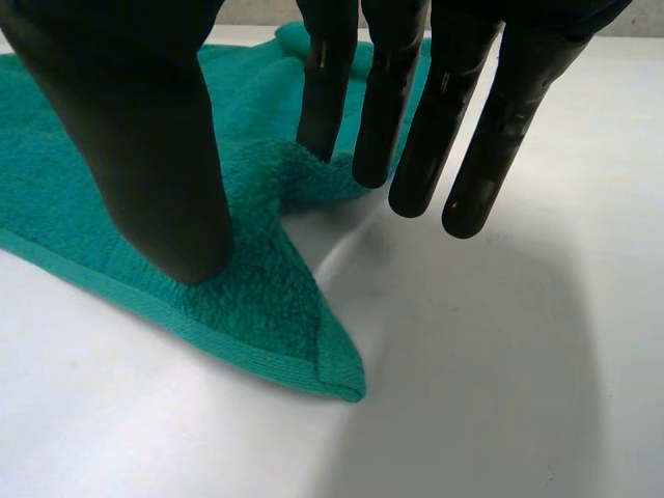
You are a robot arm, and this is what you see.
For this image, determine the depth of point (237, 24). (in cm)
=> ~76.5 cm
